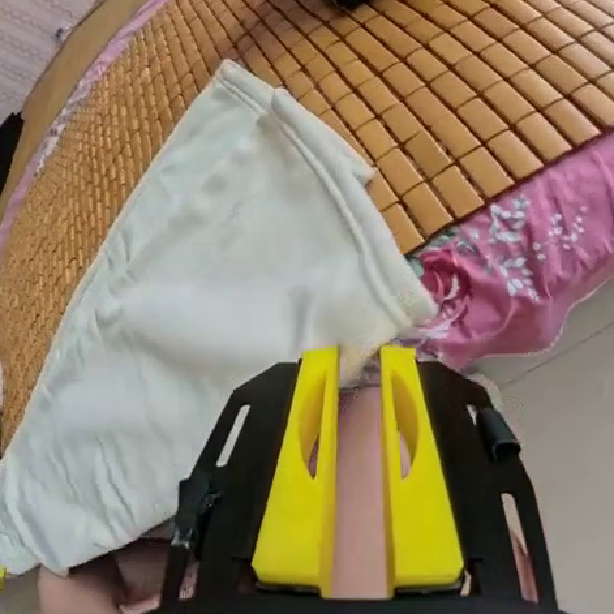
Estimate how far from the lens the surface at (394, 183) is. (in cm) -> 27.5 centimetres.
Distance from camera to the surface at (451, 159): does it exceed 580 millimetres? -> No.
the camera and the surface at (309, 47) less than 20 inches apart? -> Yes.
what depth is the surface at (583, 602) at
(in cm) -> 49.4 centimetres.
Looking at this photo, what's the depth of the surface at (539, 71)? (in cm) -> 22.0 centimetres.
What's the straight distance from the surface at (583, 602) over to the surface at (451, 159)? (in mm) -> 962 millimetres.
